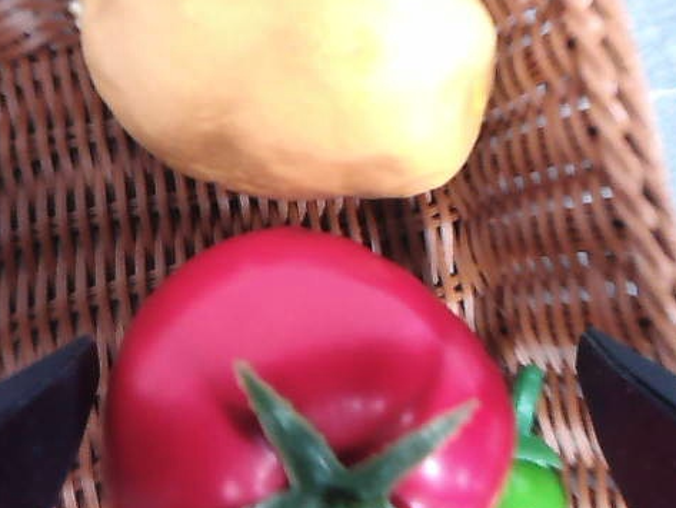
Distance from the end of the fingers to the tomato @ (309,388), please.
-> 1.5 centimetres
